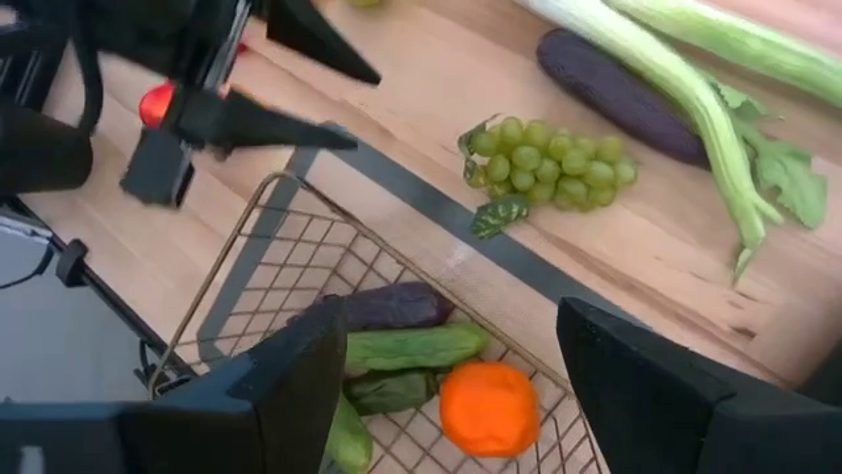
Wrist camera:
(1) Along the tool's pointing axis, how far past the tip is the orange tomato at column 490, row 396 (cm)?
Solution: 14.6 centimeters.
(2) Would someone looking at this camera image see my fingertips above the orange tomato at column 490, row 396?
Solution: Yep.
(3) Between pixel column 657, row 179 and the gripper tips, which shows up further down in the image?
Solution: The gripper tips.
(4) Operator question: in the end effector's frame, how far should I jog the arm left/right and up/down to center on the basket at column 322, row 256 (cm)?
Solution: 10.5 centimeters left / 10.4 centimeters down.
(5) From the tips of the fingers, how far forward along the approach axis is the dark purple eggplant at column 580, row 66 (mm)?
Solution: 245 millimeters.
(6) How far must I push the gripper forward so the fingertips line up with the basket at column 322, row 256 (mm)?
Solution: 290 millimeters.
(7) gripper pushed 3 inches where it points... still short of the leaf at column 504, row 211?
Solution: Yep.
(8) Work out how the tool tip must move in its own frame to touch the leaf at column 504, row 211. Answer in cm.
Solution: 5.3 centimeters right / 3.6 centimeters down / 21.1 centimeters forward.
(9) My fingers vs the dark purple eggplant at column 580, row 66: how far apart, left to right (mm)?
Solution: 109 millimeters right.
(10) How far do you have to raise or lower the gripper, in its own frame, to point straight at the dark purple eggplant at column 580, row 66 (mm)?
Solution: 66 millimeters up.
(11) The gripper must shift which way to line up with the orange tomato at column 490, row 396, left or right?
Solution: Right.
